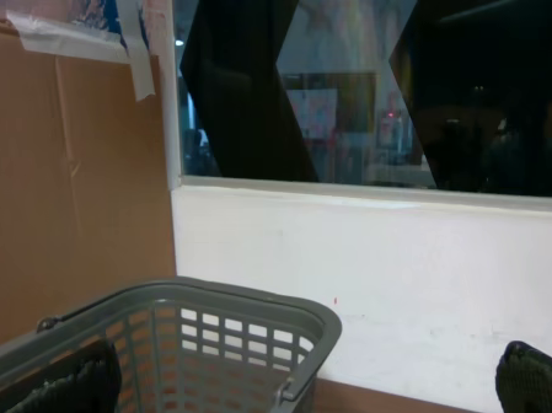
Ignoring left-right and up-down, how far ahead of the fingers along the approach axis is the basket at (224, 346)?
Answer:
around 32.0 centimetres
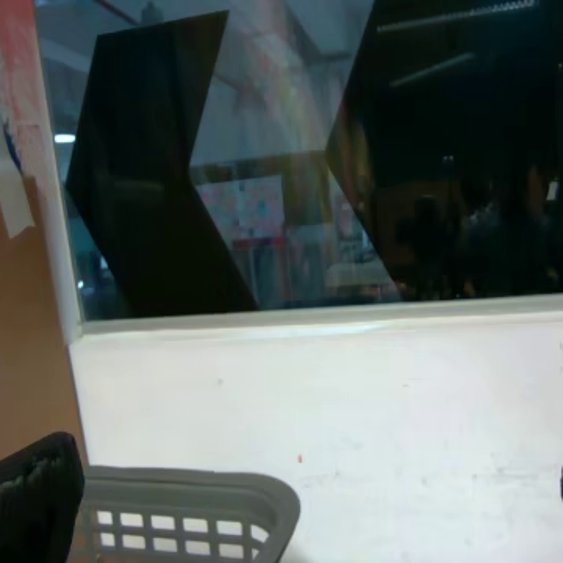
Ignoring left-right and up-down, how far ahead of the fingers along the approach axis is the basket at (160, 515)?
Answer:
around 25.6 centimetres
